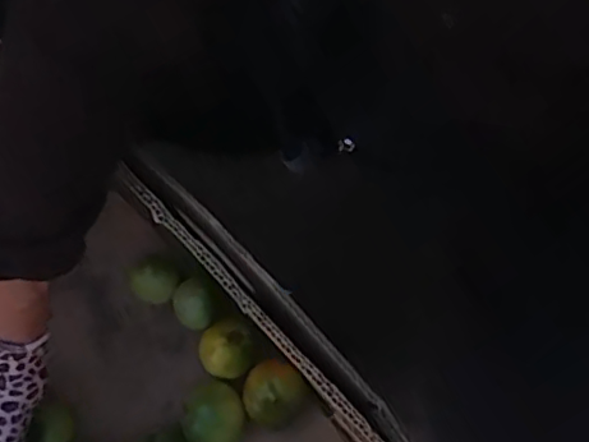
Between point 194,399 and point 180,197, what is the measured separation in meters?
0.192

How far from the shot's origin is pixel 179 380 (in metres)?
0.558

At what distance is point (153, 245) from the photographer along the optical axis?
1.832ft

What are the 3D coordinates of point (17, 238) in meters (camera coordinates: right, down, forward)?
(-0.150, 0.009, 0.379)

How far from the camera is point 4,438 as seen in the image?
0.456 m

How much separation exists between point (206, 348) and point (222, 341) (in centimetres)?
1.4

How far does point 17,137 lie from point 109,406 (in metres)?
0.253

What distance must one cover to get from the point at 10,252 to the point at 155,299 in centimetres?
18.5

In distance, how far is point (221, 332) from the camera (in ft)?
1.732

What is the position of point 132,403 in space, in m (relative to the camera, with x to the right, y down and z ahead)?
(-0.127, 0.143, 0.554)

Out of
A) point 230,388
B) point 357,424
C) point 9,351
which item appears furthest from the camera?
point 230,388

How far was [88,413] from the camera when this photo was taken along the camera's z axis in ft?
1.811

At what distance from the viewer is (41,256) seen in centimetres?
39.2

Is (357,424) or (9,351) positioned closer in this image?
(357,424)

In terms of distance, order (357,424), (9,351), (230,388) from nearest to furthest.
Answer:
1. (357,424)
2. (9,351)
3. (230,388)

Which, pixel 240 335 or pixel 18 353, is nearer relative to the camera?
pixel 18 353

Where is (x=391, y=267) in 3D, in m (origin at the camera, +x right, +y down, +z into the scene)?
(0.060, 0.029, 0.438)

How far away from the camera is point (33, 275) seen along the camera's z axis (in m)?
0.396

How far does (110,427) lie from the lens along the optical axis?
0.547m

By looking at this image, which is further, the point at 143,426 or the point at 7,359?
the point at 143,426

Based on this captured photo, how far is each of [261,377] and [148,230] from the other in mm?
146

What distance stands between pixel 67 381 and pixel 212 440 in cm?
13.3

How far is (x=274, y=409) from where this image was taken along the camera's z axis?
511 millimetres
